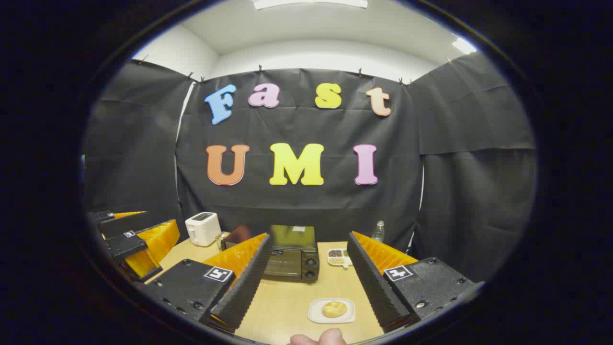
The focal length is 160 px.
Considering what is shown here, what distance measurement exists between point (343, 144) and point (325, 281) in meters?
0.932

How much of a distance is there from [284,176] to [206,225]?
2.023ft

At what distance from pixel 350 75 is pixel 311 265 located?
1488 mm

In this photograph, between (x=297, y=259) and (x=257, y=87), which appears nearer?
(x=297, y=259)

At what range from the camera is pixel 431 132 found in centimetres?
81.4

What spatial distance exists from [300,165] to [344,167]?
29.6 cm

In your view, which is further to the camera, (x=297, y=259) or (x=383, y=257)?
(x=297, y=259)

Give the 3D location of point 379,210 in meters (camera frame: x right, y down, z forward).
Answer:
(0.503, 0.277, 0.965)

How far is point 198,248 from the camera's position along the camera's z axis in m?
0.574

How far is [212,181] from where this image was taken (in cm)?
89.8

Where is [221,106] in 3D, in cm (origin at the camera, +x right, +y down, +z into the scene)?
(-63.9, -58.9, 89.9)

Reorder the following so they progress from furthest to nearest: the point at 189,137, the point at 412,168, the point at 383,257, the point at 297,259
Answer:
the point at 412,168, the point at 189,137, the point at 297,259, the point at 383,257

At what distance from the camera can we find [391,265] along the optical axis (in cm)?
7.7

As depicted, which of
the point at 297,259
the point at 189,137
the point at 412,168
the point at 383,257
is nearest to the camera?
the point at 383,257

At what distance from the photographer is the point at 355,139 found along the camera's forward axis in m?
1.032

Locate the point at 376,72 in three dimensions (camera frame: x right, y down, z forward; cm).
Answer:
(66.1, -112.0, 102.5)

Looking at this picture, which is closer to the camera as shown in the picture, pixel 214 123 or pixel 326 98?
pixel 214 123

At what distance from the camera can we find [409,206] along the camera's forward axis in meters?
0.934

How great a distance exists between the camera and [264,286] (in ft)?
1.392

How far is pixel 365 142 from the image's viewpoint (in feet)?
3.362

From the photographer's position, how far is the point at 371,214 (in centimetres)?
96.7

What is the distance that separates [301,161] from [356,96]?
2.462 feet

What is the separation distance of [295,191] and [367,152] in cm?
58.8
